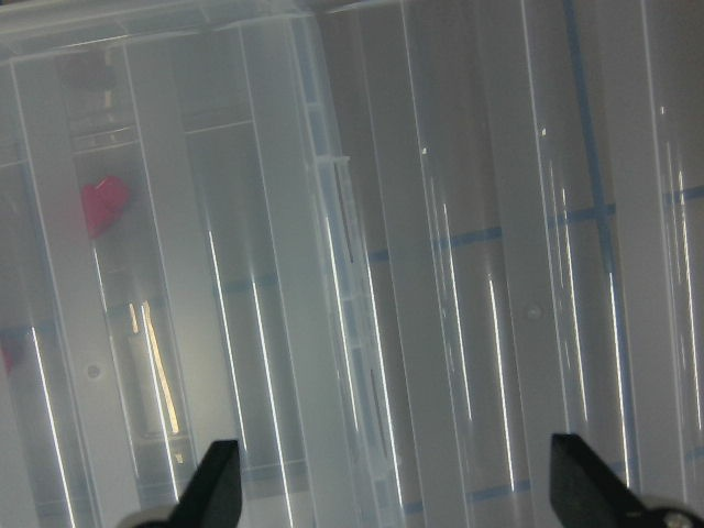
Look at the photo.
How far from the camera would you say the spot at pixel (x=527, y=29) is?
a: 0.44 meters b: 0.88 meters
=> a: 0.44 meters
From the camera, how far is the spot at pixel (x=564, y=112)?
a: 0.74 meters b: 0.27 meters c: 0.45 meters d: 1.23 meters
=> c: 0.45 meters
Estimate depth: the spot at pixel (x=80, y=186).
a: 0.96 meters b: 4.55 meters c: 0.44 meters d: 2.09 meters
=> c: 0.44 meters
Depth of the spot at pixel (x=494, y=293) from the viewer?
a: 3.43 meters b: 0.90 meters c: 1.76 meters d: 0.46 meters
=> d: 0.46 meters
